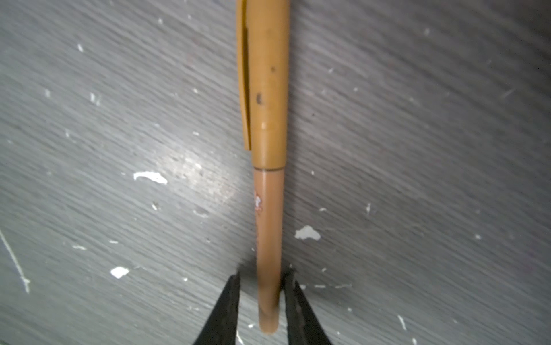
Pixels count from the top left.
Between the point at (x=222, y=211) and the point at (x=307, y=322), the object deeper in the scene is the point at (x=222, y=211).
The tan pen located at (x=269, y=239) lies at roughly 8 centimeters from the camera.
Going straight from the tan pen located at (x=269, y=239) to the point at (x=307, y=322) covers 3 centimeters.
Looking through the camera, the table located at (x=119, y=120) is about 8 centimeters away.
